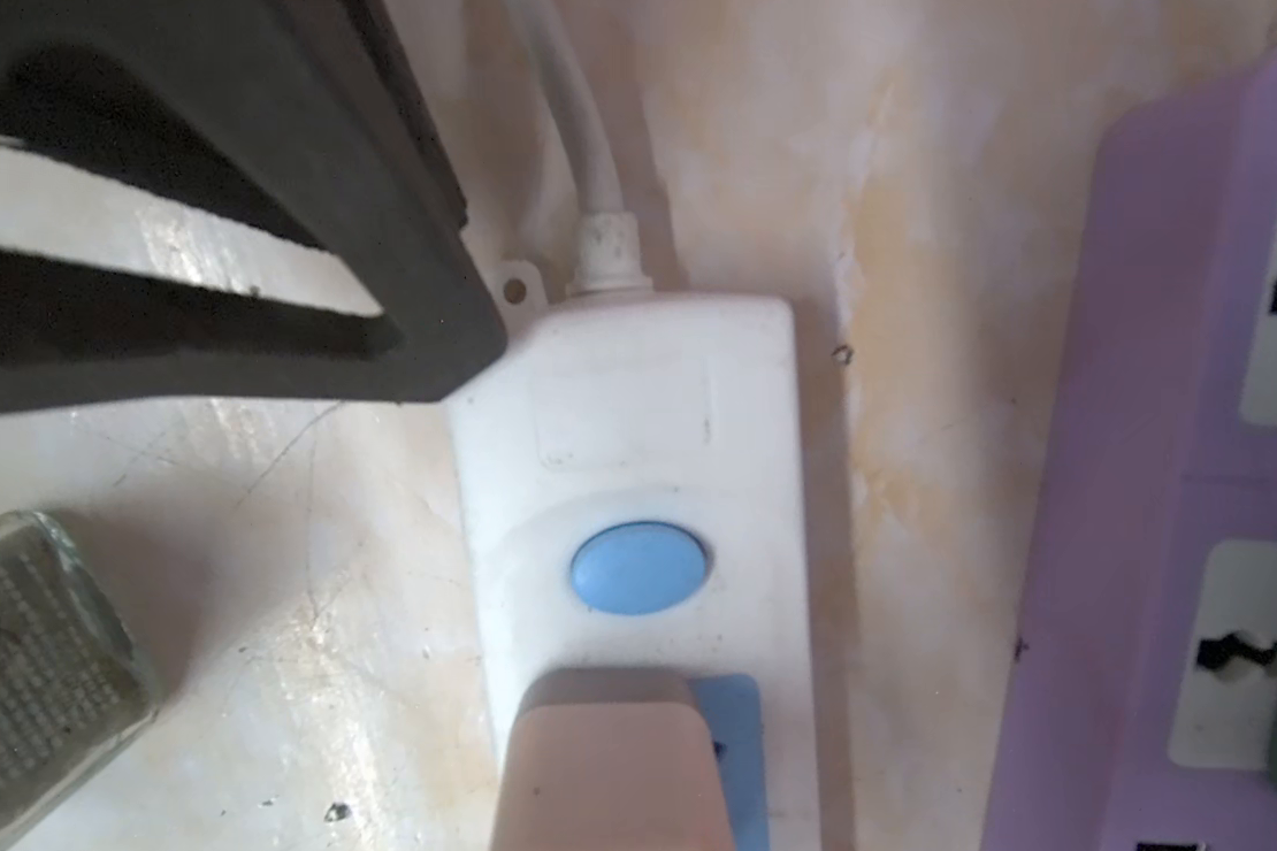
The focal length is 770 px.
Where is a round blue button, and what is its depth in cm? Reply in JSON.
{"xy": [637, 569], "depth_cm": 11.0}
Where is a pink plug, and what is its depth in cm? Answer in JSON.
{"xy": [612, 817], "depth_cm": 7.9}
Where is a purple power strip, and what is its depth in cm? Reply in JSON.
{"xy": [1130, 577], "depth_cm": 11.8}
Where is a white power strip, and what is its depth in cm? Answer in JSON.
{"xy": [641, 422], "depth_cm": 10.9}
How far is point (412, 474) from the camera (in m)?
0.14
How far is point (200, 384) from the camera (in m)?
0.08
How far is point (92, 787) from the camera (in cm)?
14.9
